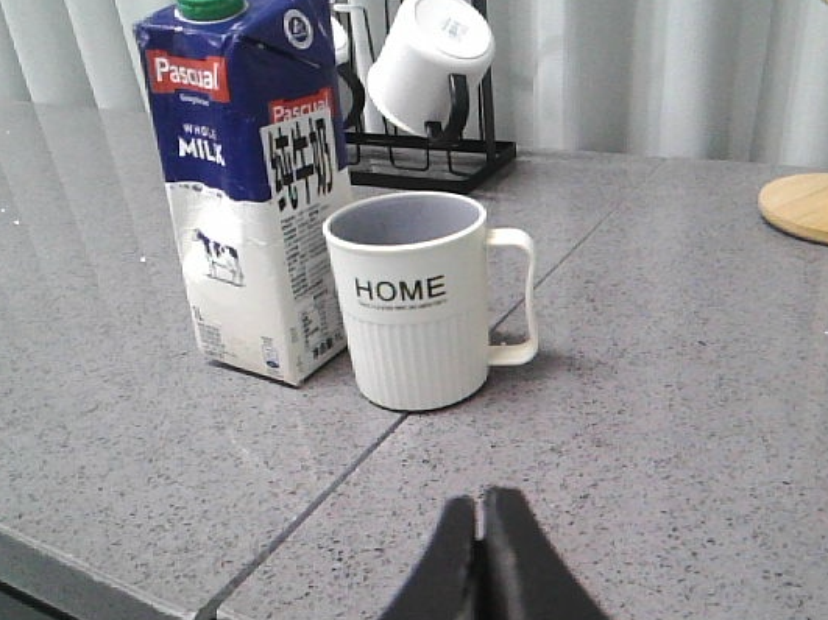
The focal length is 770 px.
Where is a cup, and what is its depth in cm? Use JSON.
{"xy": [409, 251], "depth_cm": 35.6}
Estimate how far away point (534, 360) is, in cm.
44.4
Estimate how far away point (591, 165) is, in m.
0.747
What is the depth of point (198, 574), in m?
0.316
